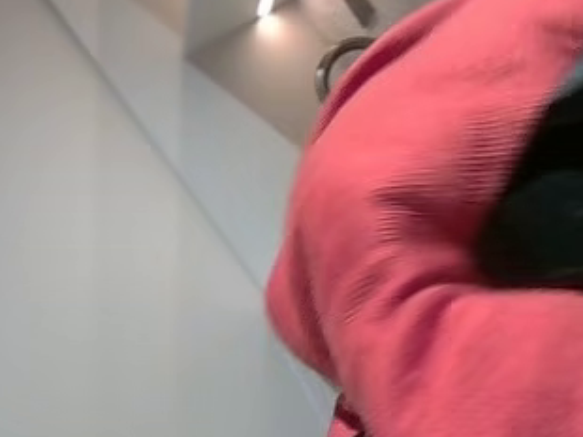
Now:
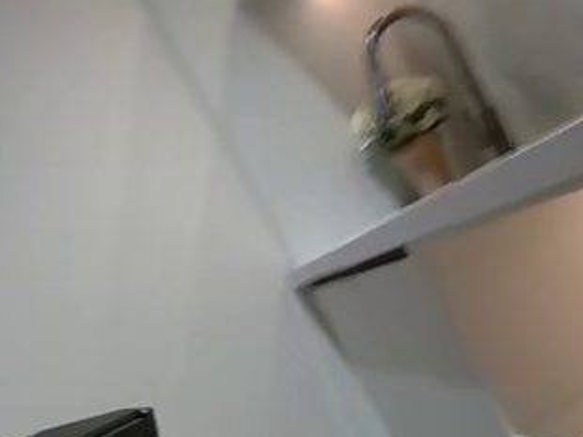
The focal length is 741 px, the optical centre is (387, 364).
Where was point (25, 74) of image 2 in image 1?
out of view
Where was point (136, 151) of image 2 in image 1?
[103, 215]
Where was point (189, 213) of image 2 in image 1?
[164, 269]
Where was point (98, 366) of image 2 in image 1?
[93, 433]
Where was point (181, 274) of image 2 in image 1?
[164, 330]
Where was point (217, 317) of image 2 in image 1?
[205, 368]
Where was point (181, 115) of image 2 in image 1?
[144, 174]
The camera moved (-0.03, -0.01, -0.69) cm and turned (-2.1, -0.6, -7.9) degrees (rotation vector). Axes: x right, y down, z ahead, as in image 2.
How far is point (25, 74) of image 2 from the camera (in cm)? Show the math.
Match in image 1: out of view, so can't triangulate
Depth: about 150.9 cm
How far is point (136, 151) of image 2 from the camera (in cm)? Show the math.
Match in image 1: (103, 215)
Lens distortion: small
With the camera's turn undone = (103, 215) rotated by (2.1, 0.6, 7.9) degrees = (134, 150)
Parallax in x = 134 - 136 = -2 px, too small to triangulate
Depth: about 159.3 cm
